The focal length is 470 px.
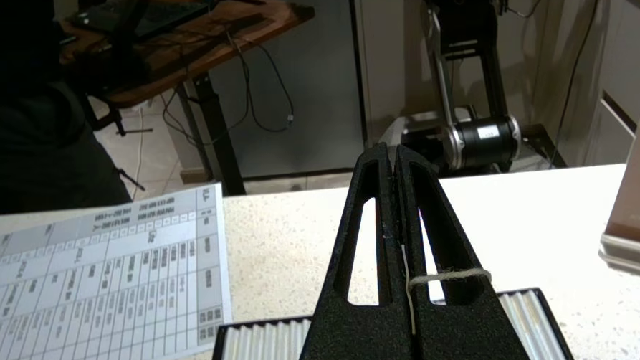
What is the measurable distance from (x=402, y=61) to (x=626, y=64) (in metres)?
0.72

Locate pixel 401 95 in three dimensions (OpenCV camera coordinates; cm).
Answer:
(31.0, -31.4, 174.3)

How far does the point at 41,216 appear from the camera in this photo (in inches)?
20.67

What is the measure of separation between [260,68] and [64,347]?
1395mm

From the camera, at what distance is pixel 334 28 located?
1591 mm

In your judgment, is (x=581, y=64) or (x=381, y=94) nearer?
(x=581, y=64)

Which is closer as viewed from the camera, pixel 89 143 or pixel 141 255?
pixel 141 255

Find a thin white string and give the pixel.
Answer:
(448, 276)

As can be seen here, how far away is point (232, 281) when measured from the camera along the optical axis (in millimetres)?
413

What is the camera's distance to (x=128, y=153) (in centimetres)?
210.6

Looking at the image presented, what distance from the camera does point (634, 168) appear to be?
33.4 centimetres

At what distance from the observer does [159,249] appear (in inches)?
18.00

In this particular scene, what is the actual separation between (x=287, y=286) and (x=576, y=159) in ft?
4.57

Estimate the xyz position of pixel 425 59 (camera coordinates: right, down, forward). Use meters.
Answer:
(0.378, -0.426, 1.652)

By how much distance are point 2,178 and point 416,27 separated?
1294 mm

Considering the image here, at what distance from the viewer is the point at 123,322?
395 mm

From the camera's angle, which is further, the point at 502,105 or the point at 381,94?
the point at 381,94

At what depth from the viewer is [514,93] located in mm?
1699
